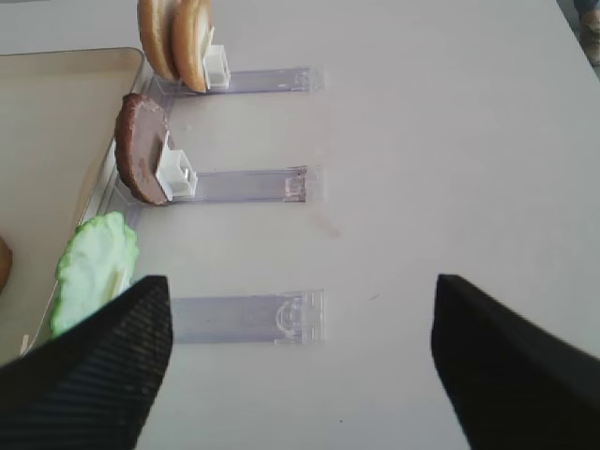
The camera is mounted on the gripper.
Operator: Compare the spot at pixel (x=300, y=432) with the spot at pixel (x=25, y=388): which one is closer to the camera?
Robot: The spot at pixel (x=25, y=388).
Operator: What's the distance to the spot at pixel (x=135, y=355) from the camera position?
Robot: 0.098 m.
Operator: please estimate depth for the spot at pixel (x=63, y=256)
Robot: 0.262 m.
